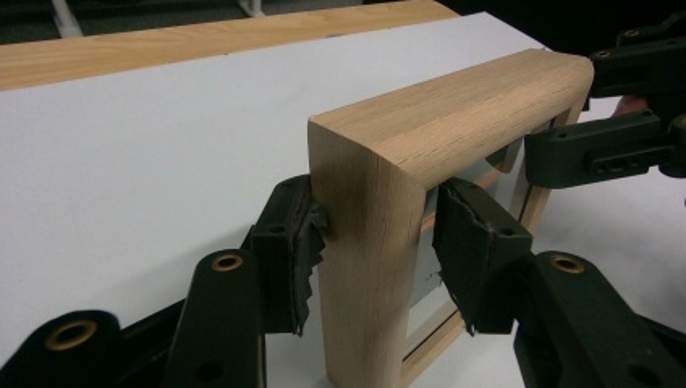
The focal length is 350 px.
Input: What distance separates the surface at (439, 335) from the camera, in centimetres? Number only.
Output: 16.3
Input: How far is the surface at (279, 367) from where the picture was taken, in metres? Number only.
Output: 0.155
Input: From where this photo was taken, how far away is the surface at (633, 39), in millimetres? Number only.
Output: 162
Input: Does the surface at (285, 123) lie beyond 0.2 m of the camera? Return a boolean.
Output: True
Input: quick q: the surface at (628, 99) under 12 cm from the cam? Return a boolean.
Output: False
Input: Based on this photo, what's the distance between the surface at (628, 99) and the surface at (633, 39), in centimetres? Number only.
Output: 2.8
